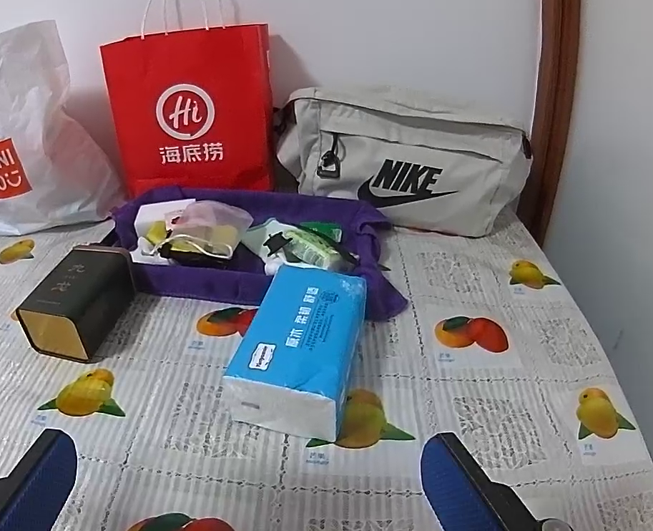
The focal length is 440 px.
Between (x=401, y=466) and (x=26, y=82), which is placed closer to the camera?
(x=401, y=466)

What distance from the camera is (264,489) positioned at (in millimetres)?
290

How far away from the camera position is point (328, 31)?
0.647 m

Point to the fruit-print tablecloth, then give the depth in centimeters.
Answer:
(491, 398), 37.9 centimeters

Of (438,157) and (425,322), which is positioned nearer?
(425,322)

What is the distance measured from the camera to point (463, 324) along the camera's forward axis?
0.461 meters

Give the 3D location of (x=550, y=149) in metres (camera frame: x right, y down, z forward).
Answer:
(0.427, -0.222, 0.735)

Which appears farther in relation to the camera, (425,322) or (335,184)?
(335,184)

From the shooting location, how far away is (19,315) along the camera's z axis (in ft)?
1.179

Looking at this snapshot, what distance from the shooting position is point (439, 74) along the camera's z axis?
2.287 ft

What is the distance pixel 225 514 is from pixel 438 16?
0.752 metres

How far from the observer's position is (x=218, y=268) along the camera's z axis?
0.503 metres

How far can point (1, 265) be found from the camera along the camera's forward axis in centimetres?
52.1

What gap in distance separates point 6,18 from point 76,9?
148 mm

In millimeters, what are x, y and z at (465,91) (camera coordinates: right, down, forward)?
(254, -309, 714)

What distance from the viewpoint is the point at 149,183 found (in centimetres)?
64.2

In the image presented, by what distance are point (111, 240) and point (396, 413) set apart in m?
0.419

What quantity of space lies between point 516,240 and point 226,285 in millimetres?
443
